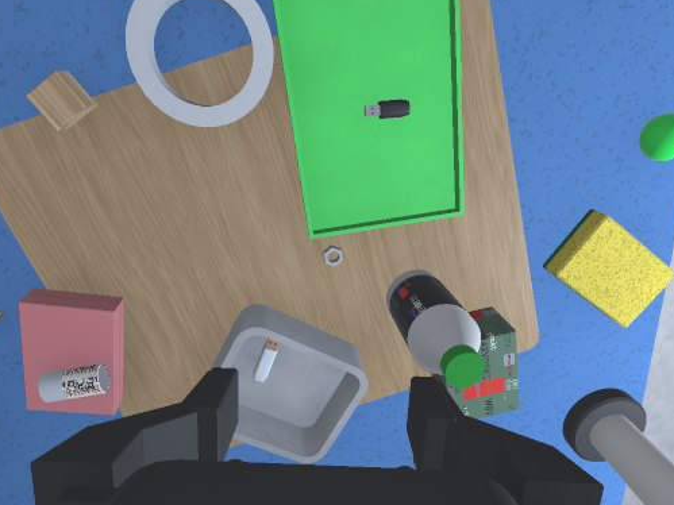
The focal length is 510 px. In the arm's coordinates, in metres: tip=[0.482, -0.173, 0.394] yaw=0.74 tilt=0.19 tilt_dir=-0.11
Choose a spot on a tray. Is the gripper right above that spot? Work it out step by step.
Tray: pixel (357, 70)
Where the gripper would land: (289, 201)
Offset right in the image ≈ 0.054 m
Offset up in the image ≈ 0.108 m
Image right, in the arm's axes = (cos(yaw), sin(yaw)) = (cos(0.74), sin(0.74)) = (0.738, 0.674)
Image up, in the arm's axes = (-sin(yaw), cos(yaw)) = (-0.674, 0.738)
Move = offset right × image right + offset up × image up = 0.054 × (0.738, 0.674) + 0.108 × (-0.674, 0.738) = (-0.033, 0.116) m
Target = tip + move = (0.482, -0.173) + (-0.033, 0.116) = (0.449, -0.057) m
Distance to move = √((-0.033)² + 0.116²) = 0.121 m
Lined up (within 0.02 m)? 0.121 ≥ 0.02, so no
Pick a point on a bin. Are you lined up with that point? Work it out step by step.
Bin: pixel (292, 384)
Where the gripper would land: (289, 201)
Offset right in the image ≈ 0.006 m
Offset up in the image ≈ -0.187 m
Image right, in the arm's axes = (cos(yaw), sin(yaw)) = (cos(0.74), sin(0.74)) = (0.738, 0.674)
Image up, in the arm's axes = (-sin(yaw), cos(yaw)) = (-0.674, 0.738)
Move = offset right × image right + offset up × image up = 0.006 × (0.738, 0.674) + (-0.187) × (-0.674, 0.738) = (0.130, -0.134) m
Target = tip + move = (0.482, -0.173) + (0.130, -0.134) = (0.612, -0.307) m
Distance to move = √(0.130² + (-0.134)²) = 0.187 m
Lined up (within 0.02 m)? 0.187 ≥ 0.02, so no
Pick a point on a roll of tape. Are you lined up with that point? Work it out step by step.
Roll of tape: pixel (150, 72)
Where the gripper would land: (289, 201)
Offset right in the image ≈ -0.104 m
Offset up in the image ≈ 0.099 m
Image right, in the arm's axes = (cos(yaw), sin(yaw)) = (cos(0.74), sin(0.74)) = (0.738, 0.674)
Image up, in the arm's axes = (-sin(yaw), cos(yaw)) = (-0.674, 0.738)
Move = offset right × image right + offset up × image up = -0.104 × (0.738, 0.674) + 0.099 × (-0.674, 0.738) = (-0.143, 0.003) m
Target = tip + move = (0.482, -0.173) + (-0.143, 0.003) = (0.339, -0.170) m
Distance to move = √((-0.143)² + 0.003²) = 0.143 m
Lined up (within 0.02 m)? 0.143 ≥ 0.02, so no
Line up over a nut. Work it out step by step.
Nut: pixel (332, 261)
Where the gripper would land: (289, 201)
Offset right in the image ≈ 0.041 m
Offset up in the image ≈ -0.053 m
Image right, in the arm's axes = (cos(yaw), sin(yaw)) = (cos(0.74), sin(0.74)) = (0.738, 0.674)
Image up, in the arm's axes = (-sin(yaw), cos(yaw)) = (-0.674, 0.738)
Move = offset right × image right + offset up × image up = 0.041 × (0.738, 0.674) + (-0.053) × (-0.674, 0.738) = (0.066, -0.011) m
Target = tip + move = (0.482, -0.173) + (0.066, -0.011) = (0.548, -0.184) m
Distance to move = √(0.066² + (-0.011)²) = 0.067 m
Lined up to begin with (within 0.02 m)? 0.067 ≥ 0.02, so no
